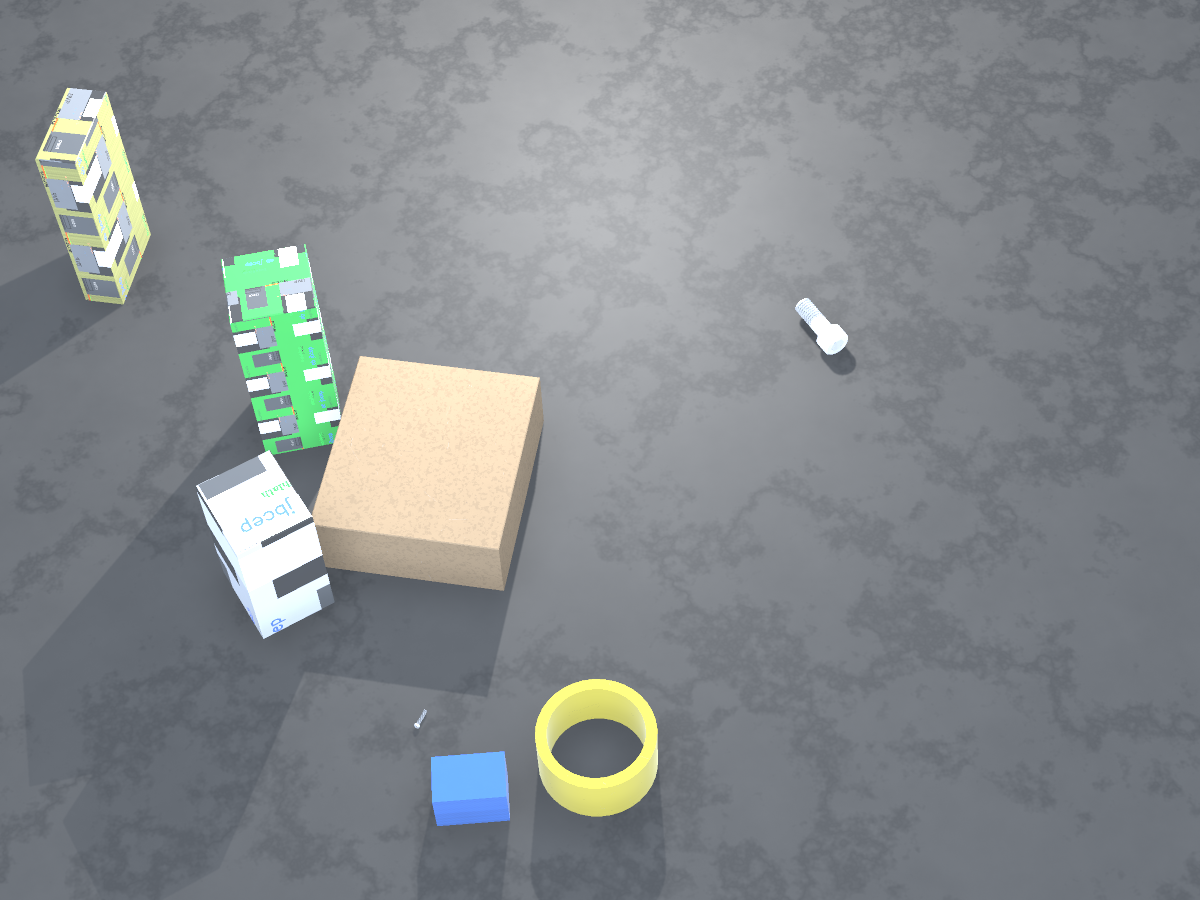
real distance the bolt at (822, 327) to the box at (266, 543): 54 centimetres.
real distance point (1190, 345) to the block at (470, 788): 76 centimetres.
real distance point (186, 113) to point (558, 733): 79 centimetres.
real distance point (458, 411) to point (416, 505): 10 centimetres.
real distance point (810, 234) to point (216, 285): 55 centimetres.
